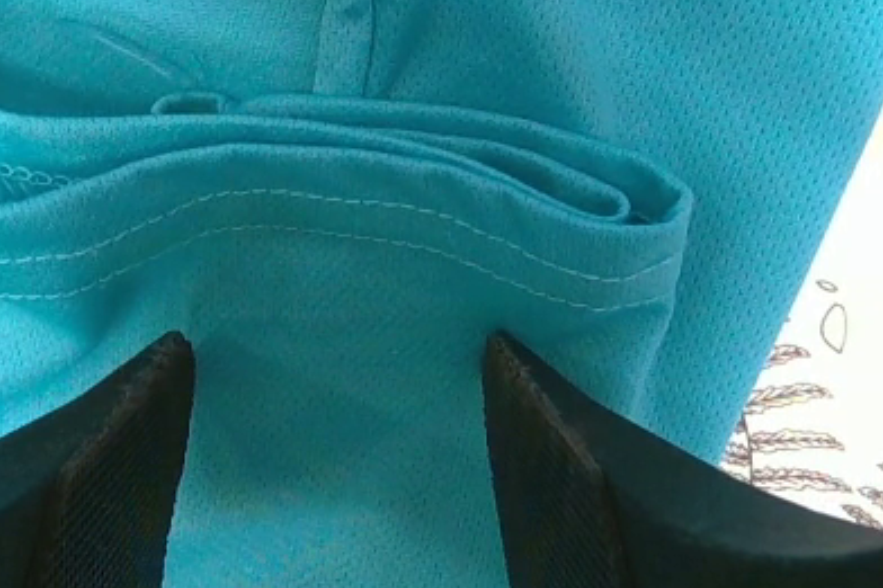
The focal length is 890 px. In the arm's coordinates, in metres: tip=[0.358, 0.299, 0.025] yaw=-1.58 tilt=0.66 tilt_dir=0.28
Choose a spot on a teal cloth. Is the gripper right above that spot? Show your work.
Teal cloth: pixel (329, 32)
Where the gripper would land: (336, 351)
Error right in the picture ≈ 0.000 m
Error up in the picture ≈ 0.052 m
Picture right, in the arm's axes = (cos(yaw), sin(yaw)) = (cos(-1.58), sin(-1.58)) = (-0.009, -1.000)
Picture up, in the arm's axes = (-sin(yaw), cos(yaw)) = (1.000, -0.009)
Move = error right · picture right + error up · picture up = 0.000 · (-0.009, -1.000) + 0.052 · (1.000, -0.009) = (0.052, 0.000) m
New position = tip + move = (0.358, 0.299) + (0.052, 0.000) = (0.410, 0.299) m
Distance to move = √(0.052² + 0.000²) = 0.052 m
Lined up (within 0.02 m)? 0.052 ≥ 0.02, so no
